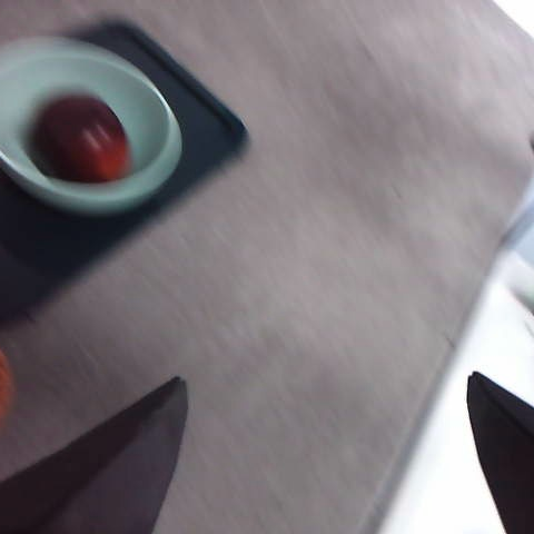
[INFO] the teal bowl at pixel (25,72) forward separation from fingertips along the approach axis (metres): 0.27
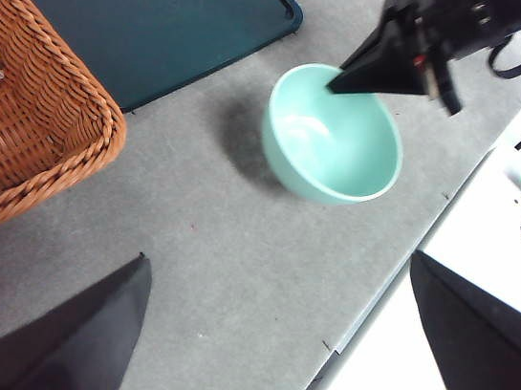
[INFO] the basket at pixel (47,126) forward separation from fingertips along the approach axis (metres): 0.20
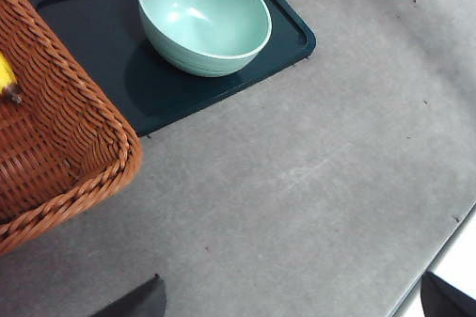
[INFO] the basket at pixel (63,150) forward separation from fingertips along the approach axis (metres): 0.20
